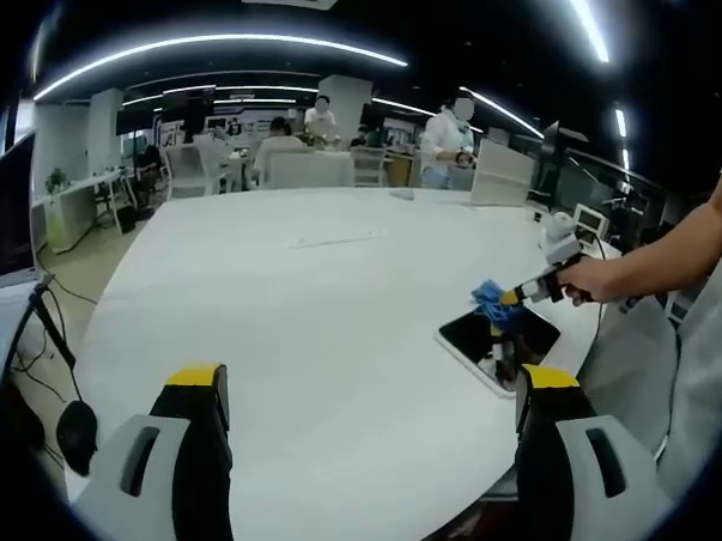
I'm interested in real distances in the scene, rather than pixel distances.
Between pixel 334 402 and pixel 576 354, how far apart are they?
44.2cm

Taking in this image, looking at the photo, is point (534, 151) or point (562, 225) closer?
point (562, 225)

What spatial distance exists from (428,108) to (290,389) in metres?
6.585

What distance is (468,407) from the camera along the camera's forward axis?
26.6 cm

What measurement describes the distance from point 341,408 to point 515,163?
166.8cm

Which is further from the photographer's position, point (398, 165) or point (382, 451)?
point (398, 165)

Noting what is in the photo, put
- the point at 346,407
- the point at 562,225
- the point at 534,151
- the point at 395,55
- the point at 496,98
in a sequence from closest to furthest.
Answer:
the point at 346,407 → the point at 562,225 → the point at 395,55 → the point at 496,98 → the point at 534,151

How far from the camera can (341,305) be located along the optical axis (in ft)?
1.443

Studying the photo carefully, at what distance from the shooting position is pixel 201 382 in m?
0.081

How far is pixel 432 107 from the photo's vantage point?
16.759 ft

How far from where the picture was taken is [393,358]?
34.2 cm

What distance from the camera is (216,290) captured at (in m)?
0.442

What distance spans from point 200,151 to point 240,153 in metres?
1.066

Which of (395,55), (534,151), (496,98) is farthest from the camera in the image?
(534,151)

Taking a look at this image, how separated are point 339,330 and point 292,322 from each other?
76mm

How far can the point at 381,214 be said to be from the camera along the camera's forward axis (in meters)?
0.939

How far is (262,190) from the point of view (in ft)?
3.915

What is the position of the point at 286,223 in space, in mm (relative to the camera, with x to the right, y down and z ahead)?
(-240, -152, 786)

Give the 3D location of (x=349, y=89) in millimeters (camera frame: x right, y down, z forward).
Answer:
(-314, -4138, 4727)

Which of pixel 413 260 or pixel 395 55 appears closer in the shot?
pixel 413 260

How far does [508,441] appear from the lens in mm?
215

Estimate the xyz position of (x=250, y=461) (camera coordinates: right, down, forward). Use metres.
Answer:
(-0.116, 0.197, 0.188)

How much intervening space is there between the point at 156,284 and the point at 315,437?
0.475m
